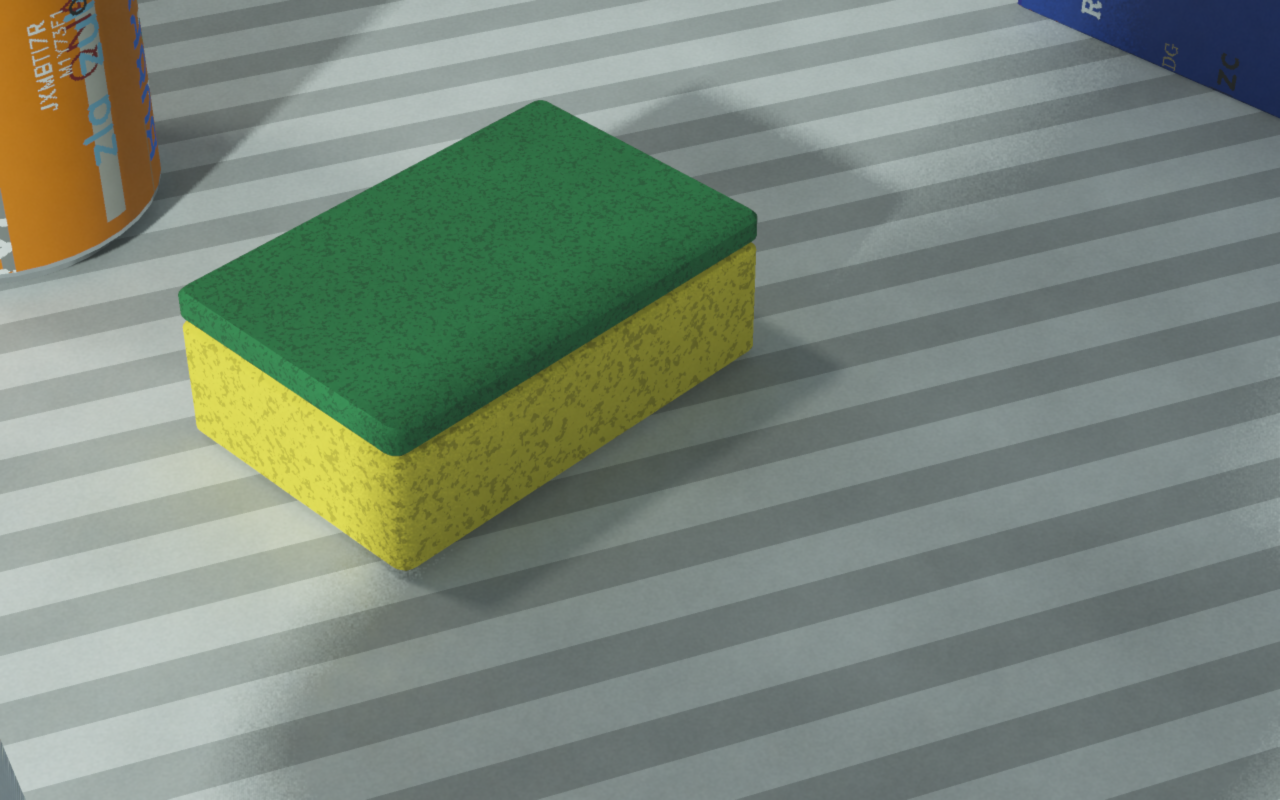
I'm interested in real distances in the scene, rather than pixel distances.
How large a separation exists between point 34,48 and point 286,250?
0.208 feet

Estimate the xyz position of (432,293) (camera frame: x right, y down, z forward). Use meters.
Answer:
(-0.036, -0.018, 0.428)

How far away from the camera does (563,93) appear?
0.540 meters

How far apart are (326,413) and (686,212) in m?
0.079

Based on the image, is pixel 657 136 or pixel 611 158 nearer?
pixel 611 158

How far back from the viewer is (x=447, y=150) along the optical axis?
463 mm

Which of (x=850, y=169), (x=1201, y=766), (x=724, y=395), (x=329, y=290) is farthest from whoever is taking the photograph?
(x=850, y=169)

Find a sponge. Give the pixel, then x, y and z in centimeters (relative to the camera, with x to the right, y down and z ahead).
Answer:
(469, 328), at (-2.9, -1.2, 42.0)

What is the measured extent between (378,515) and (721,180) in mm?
133

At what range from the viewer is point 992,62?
0.550 metres

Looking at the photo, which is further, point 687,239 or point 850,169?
point 850,169

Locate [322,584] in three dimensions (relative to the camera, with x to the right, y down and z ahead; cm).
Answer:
(-5.3, 3.1, 41.7)

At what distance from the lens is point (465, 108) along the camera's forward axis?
0.535 metres

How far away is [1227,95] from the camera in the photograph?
539 millimetres

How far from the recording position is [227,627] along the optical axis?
409mm

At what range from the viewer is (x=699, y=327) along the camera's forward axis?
449 mm

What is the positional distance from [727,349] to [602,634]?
73 millimetres

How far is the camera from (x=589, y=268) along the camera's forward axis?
0.434m
